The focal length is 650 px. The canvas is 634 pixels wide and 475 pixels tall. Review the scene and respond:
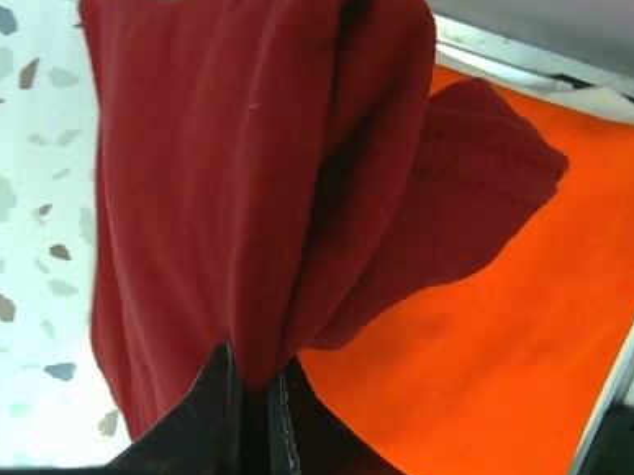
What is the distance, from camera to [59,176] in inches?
13.91

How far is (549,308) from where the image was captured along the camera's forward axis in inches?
12.71

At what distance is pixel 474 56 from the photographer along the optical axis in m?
0.40

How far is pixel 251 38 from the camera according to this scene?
134mm

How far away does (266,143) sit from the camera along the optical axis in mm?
119

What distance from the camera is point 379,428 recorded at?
0.31 meters

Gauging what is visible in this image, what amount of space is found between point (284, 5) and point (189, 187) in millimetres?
54

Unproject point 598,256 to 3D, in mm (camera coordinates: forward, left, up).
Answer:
(324, -136, -10)

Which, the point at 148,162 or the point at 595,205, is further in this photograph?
the point at 595,205

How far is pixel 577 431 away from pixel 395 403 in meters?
0.11

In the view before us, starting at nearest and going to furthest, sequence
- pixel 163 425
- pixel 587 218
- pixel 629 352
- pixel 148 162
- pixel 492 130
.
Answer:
pixel 163 425 → pixel 492 130 → pixel 148 162 → pixel 587 218 → pixel 629 352

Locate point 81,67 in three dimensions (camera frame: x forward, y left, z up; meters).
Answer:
(0.344, 0.128, 0.091)

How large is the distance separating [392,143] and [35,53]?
282 mm

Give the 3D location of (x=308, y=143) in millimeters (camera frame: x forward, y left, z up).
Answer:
(119, 2, 17)

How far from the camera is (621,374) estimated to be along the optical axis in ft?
1.37

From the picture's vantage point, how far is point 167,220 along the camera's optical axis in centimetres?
16.4

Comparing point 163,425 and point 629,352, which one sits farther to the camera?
point 629,352

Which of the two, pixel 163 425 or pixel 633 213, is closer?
pixel 163 425

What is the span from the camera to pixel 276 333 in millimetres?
122

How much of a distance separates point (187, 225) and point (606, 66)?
1.066 feet

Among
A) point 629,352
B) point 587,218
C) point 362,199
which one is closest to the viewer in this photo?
point 362,199

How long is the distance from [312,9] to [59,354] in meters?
0.32
